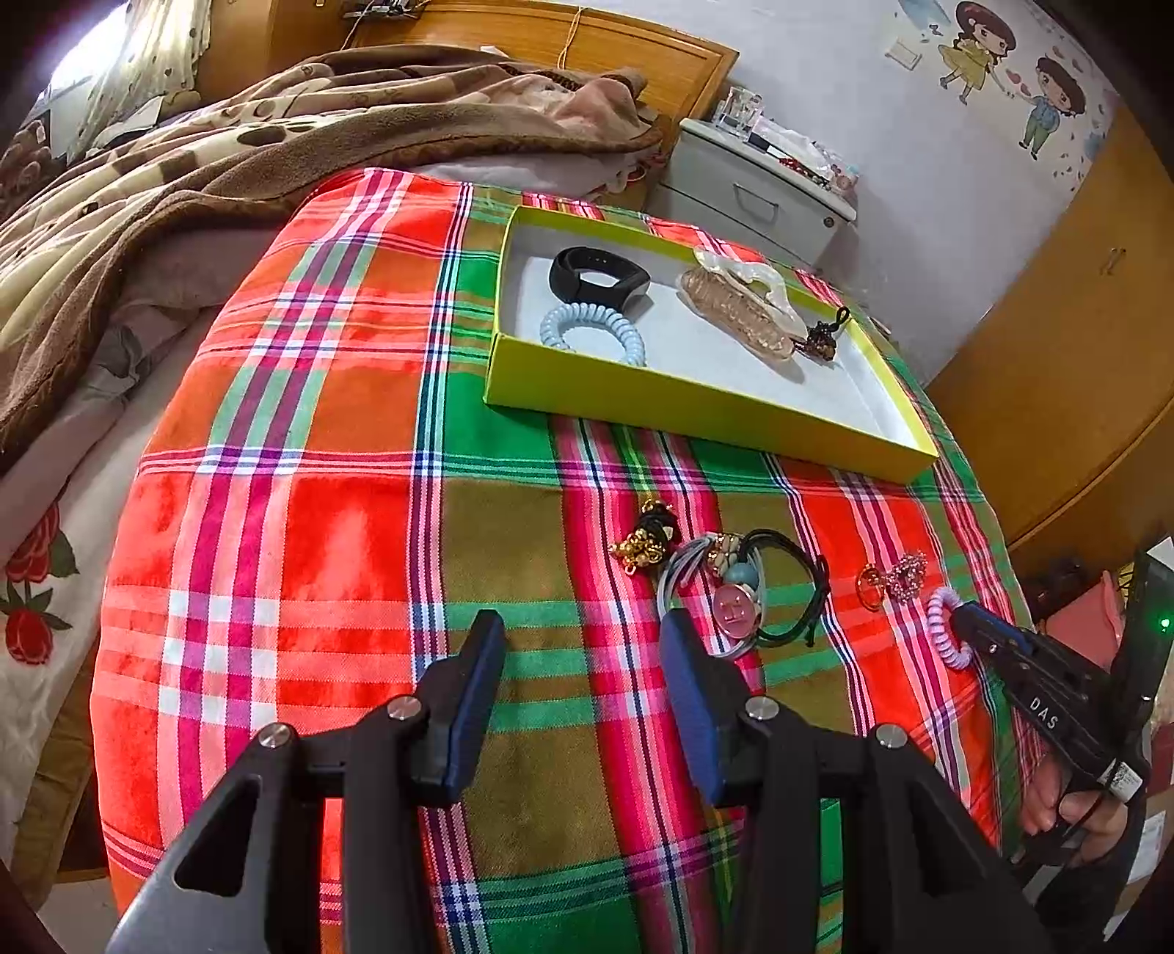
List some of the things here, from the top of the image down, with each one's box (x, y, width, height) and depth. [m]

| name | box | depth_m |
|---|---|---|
| gray nightstand | [646, 119, 210, 149] | 0.728 |
| yellow shallow box | [484, 207, 453, 276] | 0.274 |
| black smart wristband | [549, 247, 101, 66] | 0.221 |
| light blue coil hair tie | [539, 302, 107, 65] | 0.204 |
| black gold hair tie | [796, 306, 55, 56] | 0.287 |
| black gold hair tie | [609, 498, 70, 77] | 0.154 |
| black hair tie | [737, 528, 93, 120] | 0.180 |

